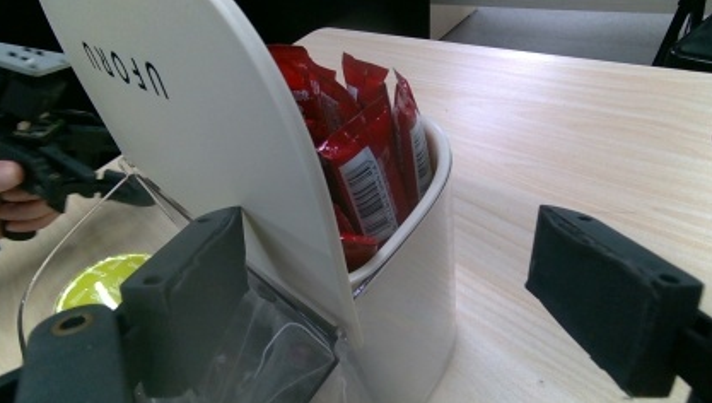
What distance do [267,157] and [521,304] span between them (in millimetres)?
197

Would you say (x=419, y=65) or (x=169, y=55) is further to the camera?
(x=419, y=65)

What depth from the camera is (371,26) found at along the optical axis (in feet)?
3.87

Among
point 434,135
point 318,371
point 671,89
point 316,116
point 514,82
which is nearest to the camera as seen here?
point 318,371

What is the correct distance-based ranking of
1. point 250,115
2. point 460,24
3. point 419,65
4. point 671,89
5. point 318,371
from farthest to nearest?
point 460,24, point 419,65, point 671,89, point 318,371, point 250,115

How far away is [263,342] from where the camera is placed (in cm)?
12.6

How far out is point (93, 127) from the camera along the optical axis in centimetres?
33.3

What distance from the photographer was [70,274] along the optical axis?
13.33 inches

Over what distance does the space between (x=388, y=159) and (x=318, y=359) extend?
0.208ft

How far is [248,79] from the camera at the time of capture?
66 mm

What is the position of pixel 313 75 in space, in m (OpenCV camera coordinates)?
(-0.017, -0.051, 0.150)

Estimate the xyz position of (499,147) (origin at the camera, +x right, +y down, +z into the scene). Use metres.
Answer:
(0.123, -0.046, 0.317)

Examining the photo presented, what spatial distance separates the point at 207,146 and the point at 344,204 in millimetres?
46

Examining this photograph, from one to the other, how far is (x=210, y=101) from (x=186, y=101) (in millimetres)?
13

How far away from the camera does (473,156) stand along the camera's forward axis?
1.039 feet

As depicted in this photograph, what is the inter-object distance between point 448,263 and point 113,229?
0.36 meters

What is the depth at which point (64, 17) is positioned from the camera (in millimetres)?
120

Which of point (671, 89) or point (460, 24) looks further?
point (460, 24)

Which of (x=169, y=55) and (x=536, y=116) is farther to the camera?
(x=536, y=116)

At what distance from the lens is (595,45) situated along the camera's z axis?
141.3 cm

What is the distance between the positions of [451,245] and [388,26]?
1246 millimetres

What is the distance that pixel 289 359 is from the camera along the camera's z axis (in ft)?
0.38

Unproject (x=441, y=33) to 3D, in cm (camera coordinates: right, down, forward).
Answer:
(43.4, -85.5, 188.2)
